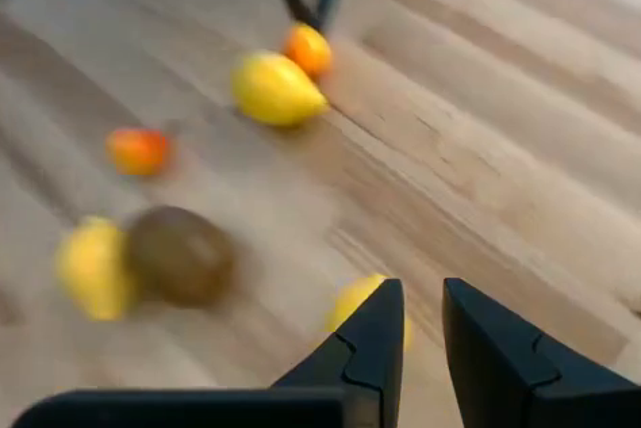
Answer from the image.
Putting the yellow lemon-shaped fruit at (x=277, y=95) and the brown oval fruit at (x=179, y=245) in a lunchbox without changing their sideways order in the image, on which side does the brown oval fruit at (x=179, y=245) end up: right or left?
Left
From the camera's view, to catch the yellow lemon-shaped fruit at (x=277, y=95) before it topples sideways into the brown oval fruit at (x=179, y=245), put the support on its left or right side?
Left
